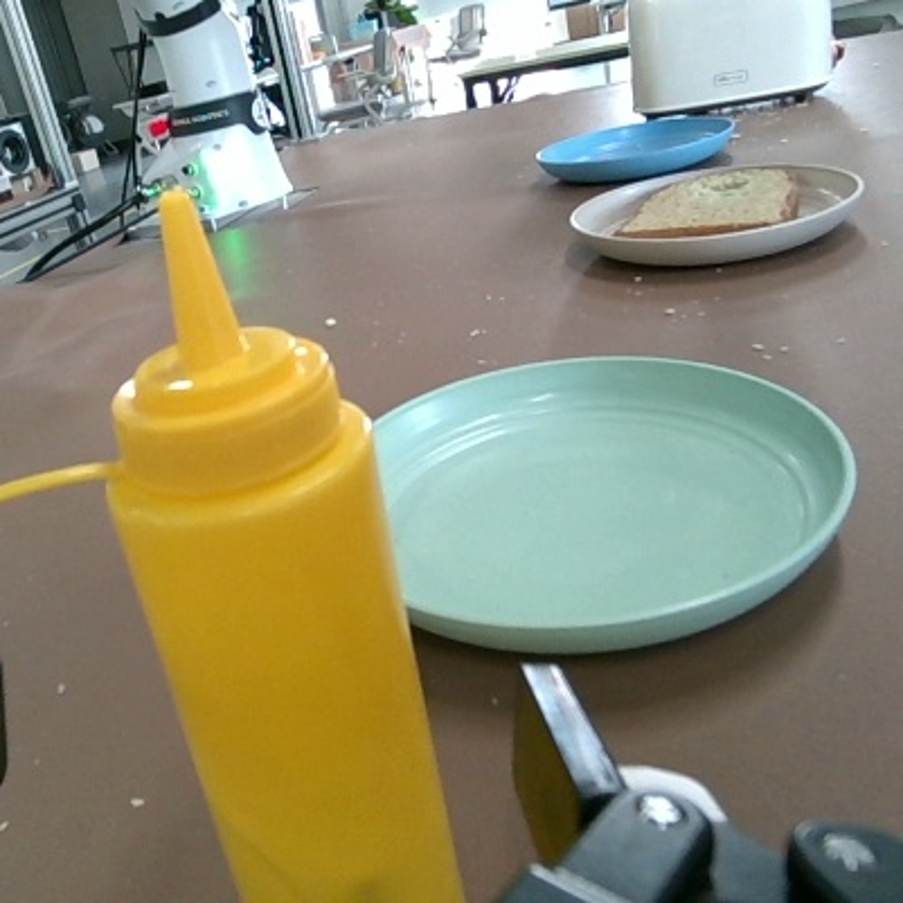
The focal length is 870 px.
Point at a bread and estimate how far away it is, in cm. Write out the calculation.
Pixel: (721, 203)
Edges: (629, 219), (795, 190)
Apparent size = √((795 - 629)² + (219 - 190)²) = 169 px
True size ≈ 11.5 cm
Distance = focal length · true size / apparent size = 870 · 11.5 / 169 = 59.2 cm
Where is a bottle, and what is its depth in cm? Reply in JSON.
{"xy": [246, 507], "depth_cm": 13.2}
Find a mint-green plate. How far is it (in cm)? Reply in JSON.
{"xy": [582, 503], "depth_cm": 34.8}
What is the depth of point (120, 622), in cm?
34.8
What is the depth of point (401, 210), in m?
0.951
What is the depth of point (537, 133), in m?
1.232
